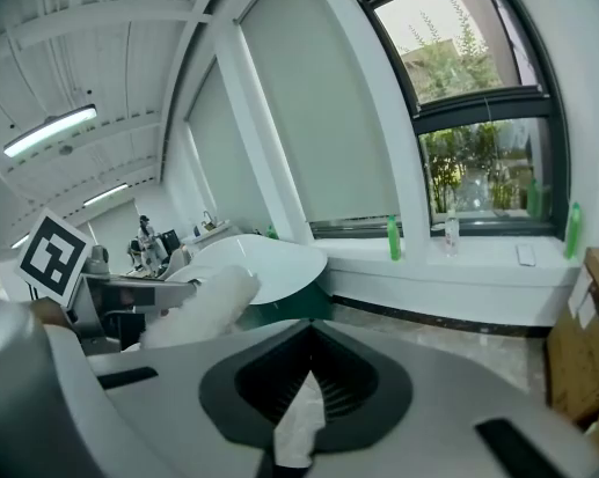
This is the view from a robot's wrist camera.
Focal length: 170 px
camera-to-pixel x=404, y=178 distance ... 59.7 centimetres
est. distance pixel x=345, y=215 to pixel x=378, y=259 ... 35.9 centimetres
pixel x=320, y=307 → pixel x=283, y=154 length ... 105.4 centimetres
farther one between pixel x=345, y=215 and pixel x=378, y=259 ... Pixel x=345, y=215
